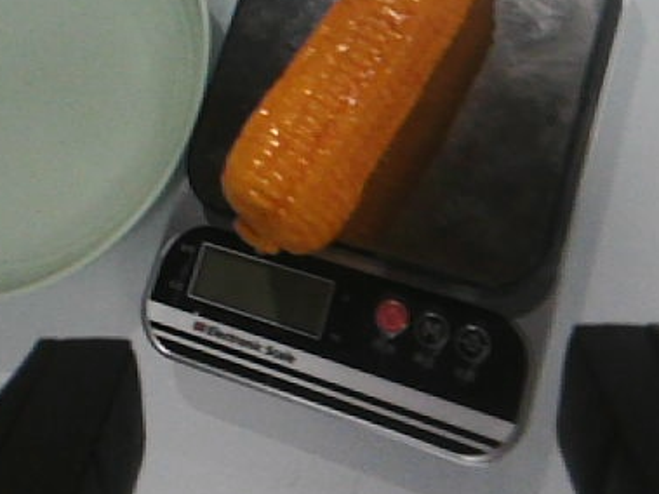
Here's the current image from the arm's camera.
- please estimate depth for the spot at pixel column 595, row 87
[cm] A rough figure will do. Use a full sentence.
- The camera sees the spot at pixel column 595, row 87 at a depth of 29 cm.
- Can you measure the spot at pixel column 595, row 87 to the spot at pixel column 372, row 110? [cm] A rough figure will do. Use a full sentence.
- From the spot at pixel column 595, row 87 to the spot at pixel column 372, row 110 it is 8 cm.
- How long would a straight line from the spot at pixel column 367, row 204 to the spot at pixel column 510, row 489 be? [cm] A rough figure will do. Use a full sentence.
- The actual distance between the spot at pixel column 367, row 204 and the spot at pixel column 510, row 489 is close to 11 cm.
- Given the spot at pixel column 44, row 456 and the spot at pixel column 339, row 333, return the one farther from the camera. Use a full sentence.
- For the spot at pixel column 44, row 456 versus the spot at pixel column 339, row 333, the deeper object is the spot at pixel column 339, row 333.
- Straight-line distance, the spot at pixel column 44, row 456 to the spot at pixel column 339, row 333? [cm] A rough figure will do. Use a full sentence.
- A straight line from the spot at pixel column 44, row 456 to the spot at pixel column 339, row 333 would be 22 cm long.
- Given 10 cm, is the spot at pixel column 510, row 489 nearer the camera than that? Write 1 for yes and 0 for no.
- 0
- What distance is the spot at pixel column 367, row 204 from the camera at? [cm] A rough figure will do. Use a full sentence.
- In this image, the depth of the spot at pixel column 367, row 204 is roughly 30 cm.
- At what distance from the camera does the spot at pixel column 404, row 334 appear? [cm] A rough figure will do. Use a full sentence.
- The distance between the lens and the spot at pixel column 404, row 334 is 30 cm.
